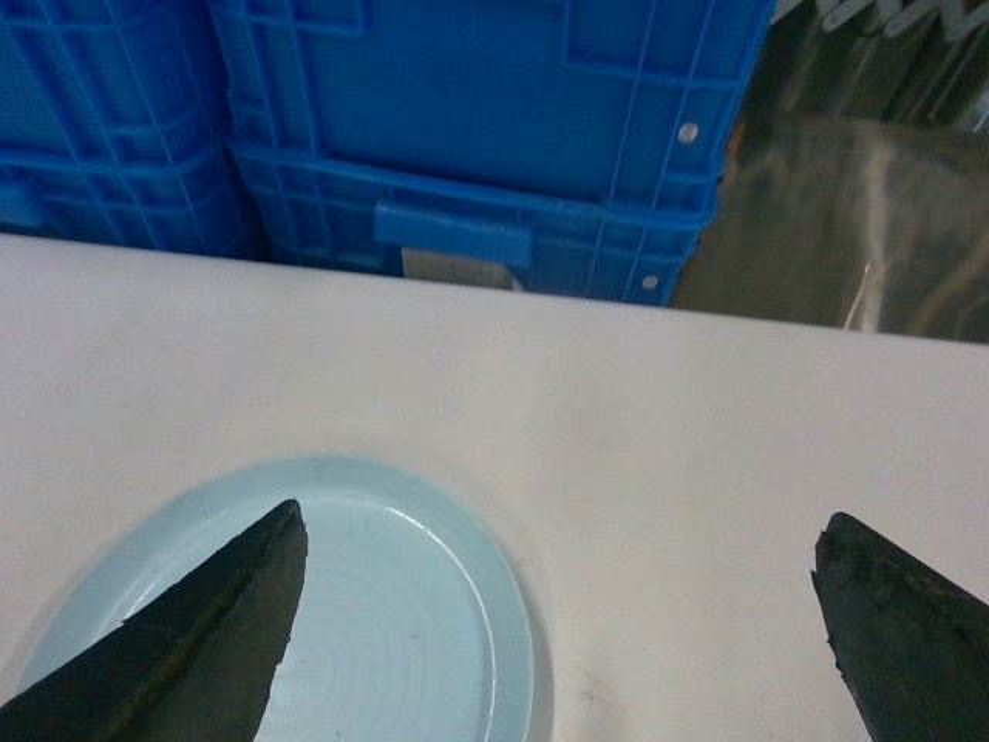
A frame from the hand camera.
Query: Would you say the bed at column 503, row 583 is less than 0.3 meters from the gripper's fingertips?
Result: I can't answer that: there isn't a bed in the photo.
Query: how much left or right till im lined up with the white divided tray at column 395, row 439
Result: This image doesn't seem to have a white divided tray in it.
Query: Give the pixel coordinates of any tray.
Result: column 387, row 619
